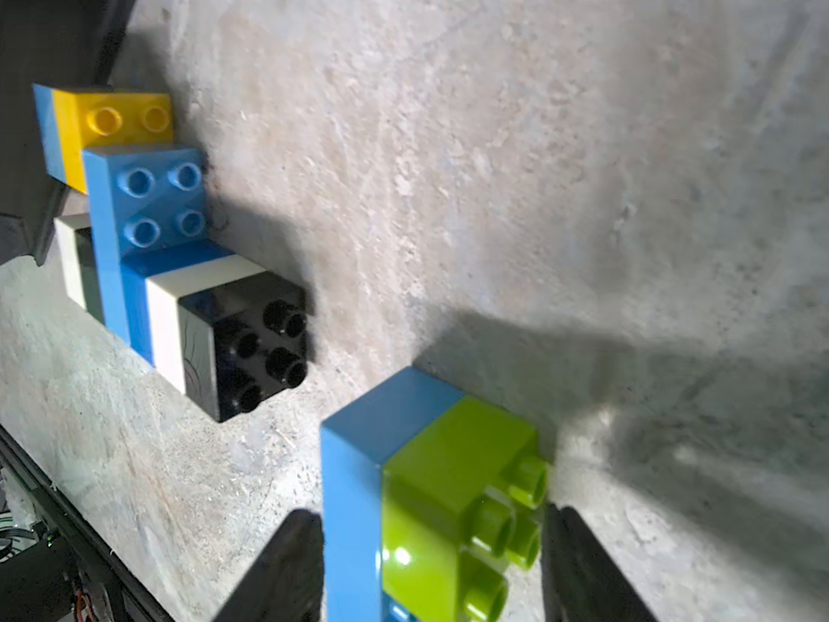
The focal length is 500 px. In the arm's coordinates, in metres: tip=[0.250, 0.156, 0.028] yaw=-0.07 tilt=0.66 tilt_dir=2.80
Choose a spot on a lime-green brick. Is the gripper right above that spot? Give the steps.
Lime-green brick: at (465, 478)
Going straight down, the gripper lands at: (425, 534)
Error right in the picture ≈ 0.004 m
Error up in the picture ≈ 0.008 m
Picture right, in the arm's axes = (cos(yaw), sin(yaw)) = (cos(-0.07), sin(-0.07)) = (0.998, -0.070)
Picture up, in the arm's axes = (-sin(yaw), cos(yaw)) = (0.070, 0.998)
Move = error right × picture right + error up × picture up = 0.004 × (0.998, -0.070) + 0.008 × (0.070, 0.998) = (0.005, 0.008) m
New position = tip + move = (0.250, 0.156) + (0.005, 0.008) = (0.255, 0.164) m
Length of the move = √(0.005² + 0.008²) = 0.009 m
Lined up (within 0.02 m)? 0.009 < 0.02, so yes
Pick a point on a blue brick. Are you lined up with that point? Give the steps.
Blue brick: at (145, 213)
Going straight down, the gripper lands at: (425, 534)
Error right in the picture ≈ -0.123 m
Error up in the picture ≈ 0.038 m
Picture right, in the arm's axes = (cos(yaw), sin(yaw)) = (cos(-0.07), sin(-0.07)) = (0.998, -0.070)
Picture up, in the arm's axes = (-sin(yaw), cos(yaw)) = (0.070, 0.998)
Move = error right × picture right + error up × picture up = -0.123 × (0.998, -0.070) + 0.038 × (0.070, 0.998) = (-0.120, 0.047) m
New position = tip + move = (0.250, 0.156) + (-0.120, 0.047) = (0.130, 0.203) m
Length of the move = √((-0.120)² + 0.047²) = 0.129 m
Lined up (within 0.02 m)? 0.129 ≥ 0.02, so no
